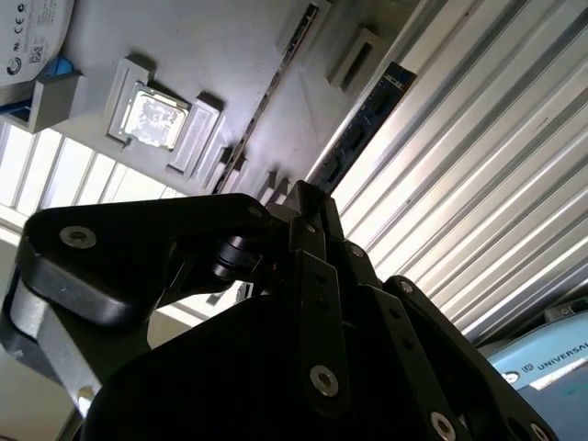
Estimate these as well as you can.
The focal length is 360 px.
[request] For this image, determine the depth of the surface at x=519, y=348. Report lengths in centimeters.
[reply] Approximately 30.4 centimeters.
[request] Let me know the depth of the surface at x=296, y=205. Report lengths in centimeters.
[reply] Approximately 13.8 centimeters.
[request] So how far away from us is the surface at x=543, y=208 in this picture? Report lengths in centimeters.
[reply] Approximately 27.6 centimeters.
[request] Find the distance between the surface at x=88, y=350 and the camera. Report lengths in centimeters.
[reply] Approximately 6.4 centimeters.
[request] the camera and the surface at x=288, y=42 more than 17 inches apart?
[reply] Nope.
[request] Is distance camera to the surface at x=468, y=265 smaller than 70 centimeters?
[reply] Yep.
